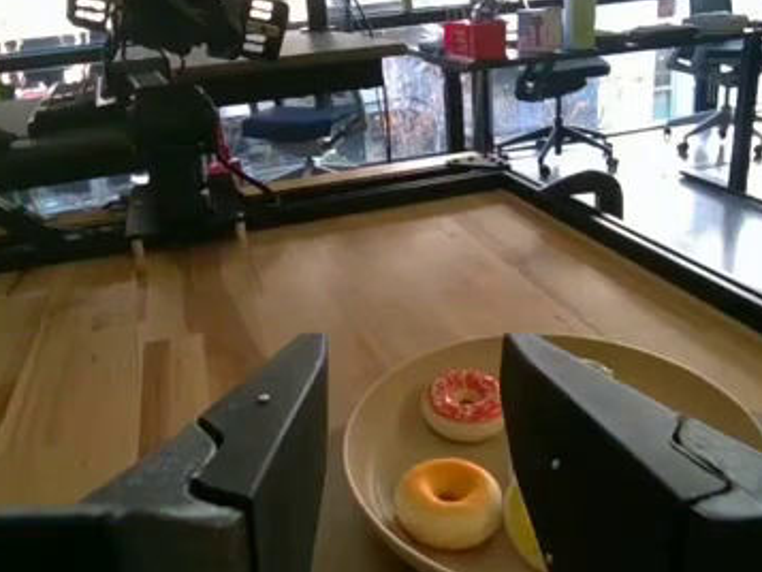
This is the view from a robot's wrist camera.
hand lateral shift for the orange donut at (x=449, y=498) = right: 3 centimeters
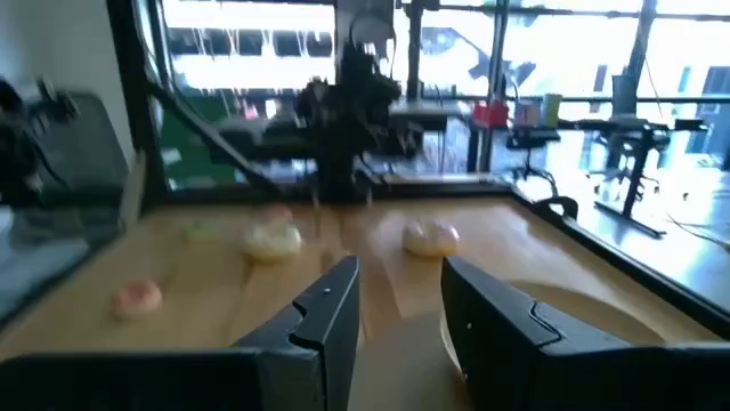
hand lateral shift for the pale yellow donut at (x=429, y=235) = right: 8 centimeters
